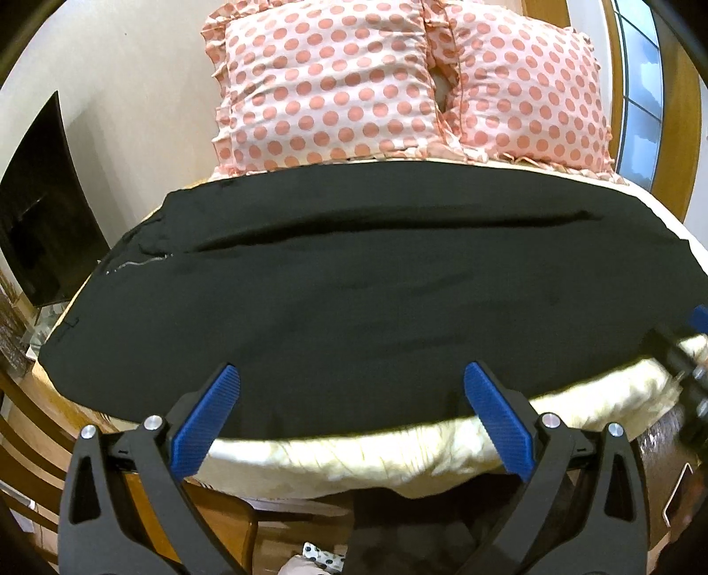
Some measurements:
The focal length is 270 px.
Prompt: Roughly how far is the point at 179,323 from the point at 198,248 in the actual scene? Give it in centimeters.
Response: Approx. 11.1 cm

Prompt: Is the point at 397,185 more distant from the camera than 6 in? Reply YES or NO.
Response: YES

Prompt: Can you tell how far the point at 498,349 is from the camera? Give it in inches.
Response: Approx. 5.3 in

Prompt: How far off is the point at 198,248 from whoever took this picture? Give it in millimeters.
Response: Approx. 259 mm

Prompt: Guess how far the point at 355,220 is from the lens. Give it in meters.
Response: Approx. 0.246 m

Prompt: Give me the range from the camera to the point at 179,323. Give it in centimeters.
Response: Approx. 18.0 cm

